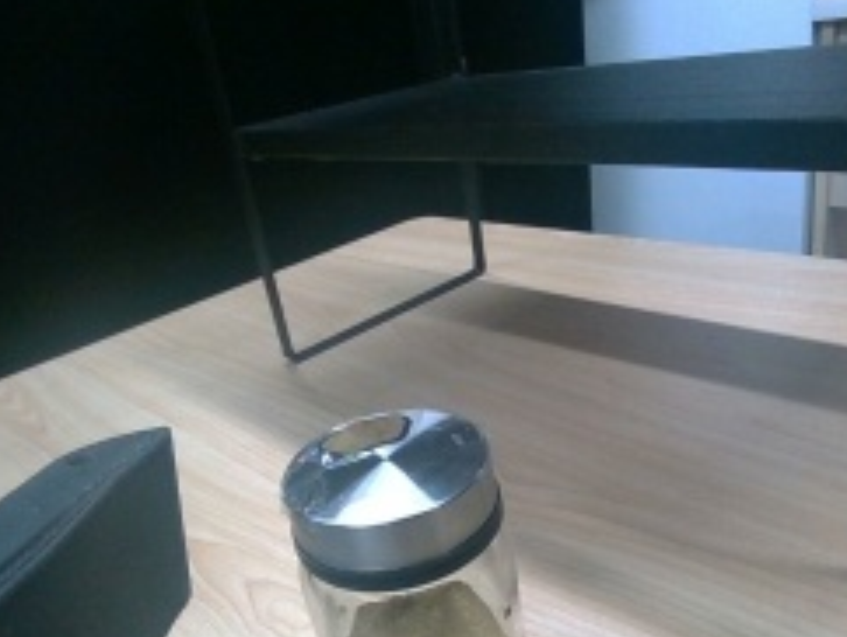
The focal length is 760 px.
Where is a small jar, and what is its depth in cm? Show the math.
Position in the image: (414, 614)
Endpoints: (317, 632), (516, 592)
Apparent size = sqrt((516 - 317)^2 + (632 - 592)^2) = 203 px
True size ≈ 6.4 cm
Depth = focal length * true size / apparent size = 760 * 6.4 / 203 = 24.0 cm
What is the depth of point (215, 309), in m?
0.846
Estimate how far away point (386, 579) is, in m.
0.222
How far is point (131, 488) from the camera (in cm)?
8.2
